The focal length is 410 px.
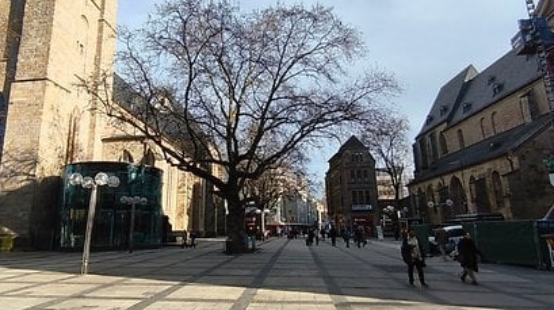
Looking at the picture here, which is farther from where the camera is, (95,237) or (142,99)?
(95,237)

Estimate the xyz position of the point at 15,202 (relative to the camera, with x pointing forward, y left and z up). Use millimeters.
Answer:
(26499, 17803, -3232)

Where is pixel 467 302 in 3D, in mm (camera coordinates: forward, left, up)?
(9673, -4145, -3236)

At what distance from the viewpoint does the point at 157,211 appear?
1302 inches

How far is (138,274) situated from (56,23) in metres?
23.7

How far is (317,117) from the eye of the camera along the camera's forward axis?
2218 cm

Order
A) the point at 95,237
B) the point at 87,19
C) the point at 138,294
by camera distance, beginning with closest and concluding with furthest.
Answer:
the point at 138,294, the point at 95,237, the point at 87,19

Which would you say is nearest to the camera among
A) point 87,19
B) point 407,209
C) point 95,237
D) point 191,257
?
point 191,257

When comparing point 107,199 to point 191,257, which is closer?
point 191,257

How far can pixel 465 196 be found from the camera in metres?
43.7

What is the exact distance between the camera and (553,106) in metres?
29.1

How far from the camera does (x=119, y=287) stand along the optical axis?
11122 millimetres

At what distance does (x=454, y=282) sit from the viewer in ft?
43.7

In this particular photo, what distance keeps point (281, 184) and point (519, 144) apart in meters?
22.1

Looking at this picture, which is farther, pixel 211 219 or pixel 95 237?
pixel 211 219

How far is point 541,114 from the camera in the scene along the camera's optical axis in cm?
3786

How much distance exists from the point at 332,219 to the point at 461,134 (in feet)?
114

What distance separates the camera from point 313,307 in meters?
8.68

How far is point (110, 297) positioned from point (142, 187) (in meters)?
23.0

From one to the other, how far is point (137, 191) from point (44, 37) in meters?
13.5

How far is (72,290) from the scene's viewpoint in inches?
414

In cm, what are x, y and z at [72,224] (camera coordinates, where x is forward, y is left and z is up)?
(2850, 1476, -497)

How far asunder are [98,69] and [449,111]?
142 feet
